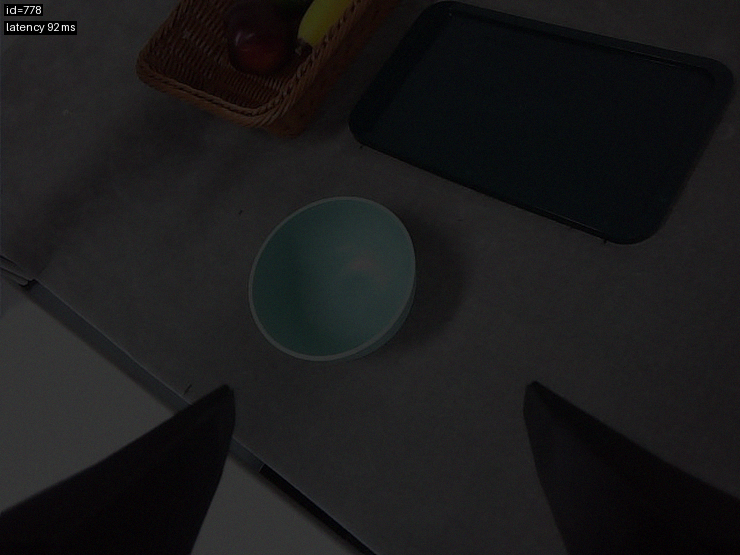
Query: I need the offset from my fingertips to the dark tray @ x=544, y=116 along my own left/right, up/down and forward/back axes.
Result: right: 5.1 inches; up: 1.6 inches; forward: 12.7 inches
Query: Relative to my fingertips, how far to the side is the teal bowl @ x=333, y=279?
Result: left: 1.4 inches
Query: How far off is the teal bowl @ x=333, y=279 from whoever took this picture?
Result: 15.5 inches
